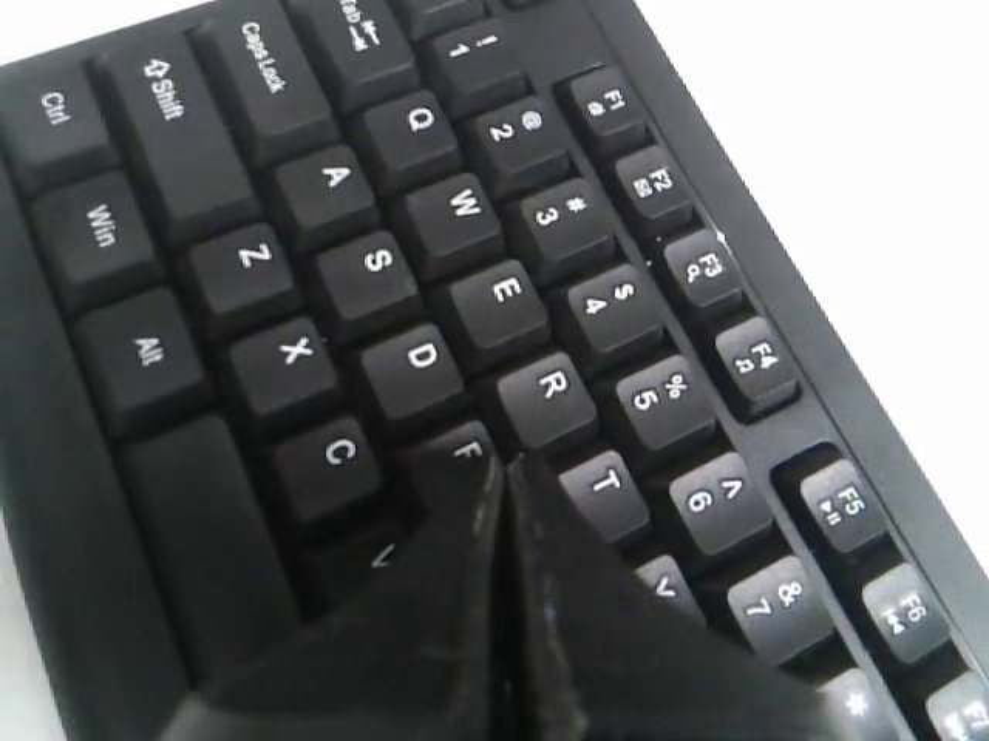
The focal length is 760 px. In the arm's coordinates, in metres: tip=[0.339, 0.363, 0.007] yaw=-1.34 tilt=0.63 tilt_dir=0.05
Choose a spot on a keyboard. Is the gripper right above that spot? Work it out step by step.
Keyboard: pixel (334, 246)
Going straight down, the gripper lands at: (499, 552)
Gap right in the image ≈ -0.030 m
Gap up in the image ≈ 0.053 m
Image right, in the arm's axes = (cos(yaw), sin(yaw)) = (cos(-1.34), sin(-1.34)) = (0.229, -0.973)
Image up, in the arm's axes = (-sin(yaw), cos(yaw)) = (0.973, 0.229)
Move = gap right × image right + gap up × image up = -0.030 × (0.229, -0.973) + 0.053 × (0.973, 0.229) = (0.045, 0.041) m
Target = tip + move = (0.339, 0.363) + (0.045, 0.041) = (0.384, 0.404) m
Length of the move = √(0.045² + 0.041²) = 0.061 m
Lined up (within 0.02 m)? 0.061 ≥ 0.02, so no
